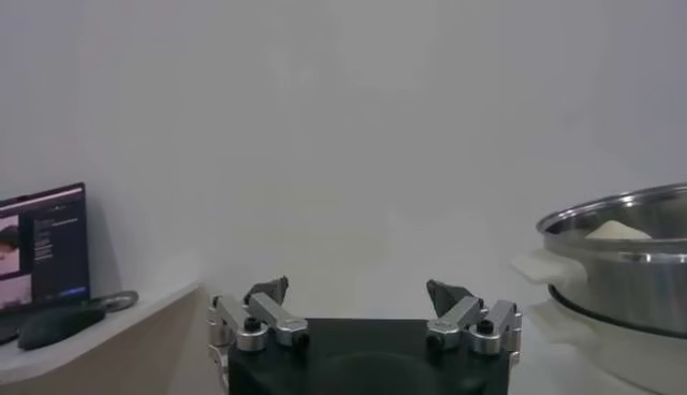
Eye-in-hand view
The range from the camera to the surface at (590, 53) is 0.623 m.
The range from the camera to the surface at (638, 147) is 0.625 m.
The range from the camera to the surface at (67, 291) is 0.687 m.
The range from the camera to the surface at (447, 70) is 0.648 m.
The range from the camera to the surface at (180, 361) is 0.734 m.
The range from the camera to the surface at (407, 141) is 0.662 m.
